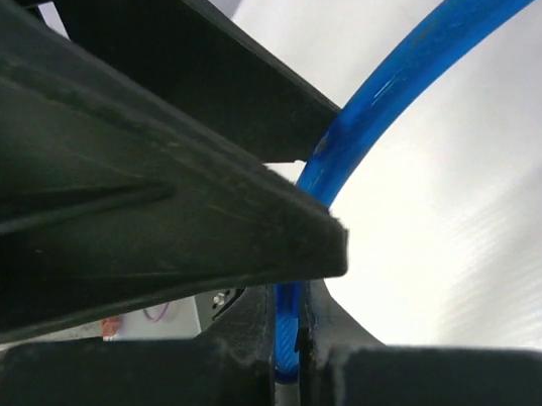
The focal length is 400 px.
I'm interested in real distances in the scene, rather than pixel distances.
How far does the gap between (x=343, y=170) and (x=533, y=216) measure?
0.16 m

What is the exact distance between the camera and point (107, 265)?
7.8 centimetres

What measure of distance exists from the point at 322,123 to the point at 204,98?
0.03 meters

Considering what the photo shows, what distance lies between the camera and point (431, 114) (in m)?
0.27

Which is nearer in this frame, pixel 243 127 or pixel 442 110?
pixel 243 127

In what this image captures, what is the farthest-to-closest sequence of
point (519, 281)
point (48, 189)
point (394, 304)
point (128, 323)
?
1. point (128, 323)
2. point (394, 304)
3. point (519, 281)
4. point (48, 189)

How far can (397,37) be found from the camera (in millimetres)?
299

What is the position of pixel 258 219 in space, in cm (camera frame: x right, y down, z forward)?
(-0.2, 0.3, 6.7)

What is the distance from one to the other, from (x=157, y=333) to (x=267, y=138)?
1.884 feet

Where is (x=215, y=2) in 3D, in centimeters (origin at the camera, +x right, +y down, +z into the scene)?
(-7.9, -28.7, 58.1)

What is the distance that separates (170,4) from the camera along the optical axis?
0.328 feet

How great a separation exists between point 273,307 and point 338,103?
27.6cm

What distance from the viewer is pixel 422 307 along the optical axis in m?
0.25

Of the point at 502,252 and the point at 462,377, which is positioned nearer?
the point at 462,377

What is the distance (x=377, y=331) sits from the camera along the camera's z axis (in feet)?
0.92

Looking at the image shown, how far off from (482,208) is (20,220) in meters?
0.23

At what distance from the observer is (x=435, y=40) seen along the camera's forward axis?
0.264 feet

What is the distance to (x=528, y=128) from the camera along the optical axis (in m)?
0.21

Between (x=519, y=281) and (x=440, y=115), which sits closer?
(x=519, y=281)

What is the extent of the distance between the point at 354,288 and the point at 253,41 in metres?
0.23

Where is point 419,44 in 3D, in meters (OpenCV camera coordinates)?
(0.031, -0.033, 0.082)

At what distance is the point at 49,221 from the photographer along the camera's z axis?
6.8 cm

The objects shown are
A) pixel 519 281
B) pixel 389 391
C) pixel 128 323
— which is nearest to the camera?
pixel 389 391
